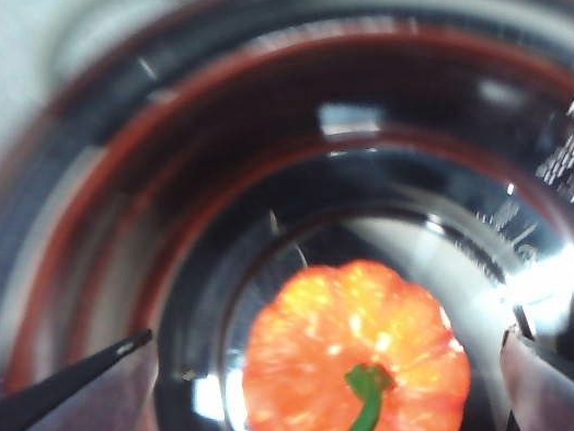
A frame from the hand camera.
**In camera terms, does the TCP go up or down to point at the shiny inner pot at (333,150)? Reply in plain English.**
Going by the hand-eye camera, the hand must shift toward the shiny inner pot at (333,150) up.

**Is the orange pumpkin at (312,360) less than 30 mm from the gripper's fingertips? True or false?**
true

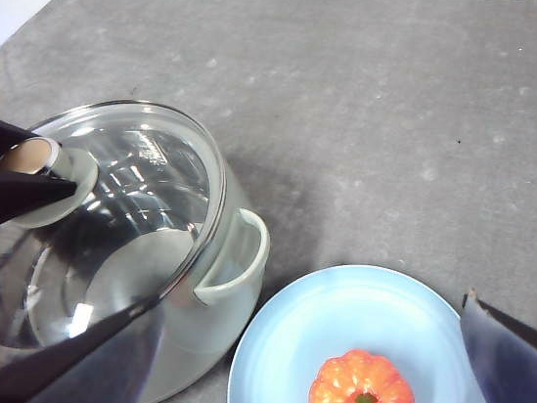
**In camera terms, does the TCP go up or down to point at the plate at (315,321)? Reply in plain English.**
Going by the hand-eye camera, the hand must shift toward the plate at (315,321) down.

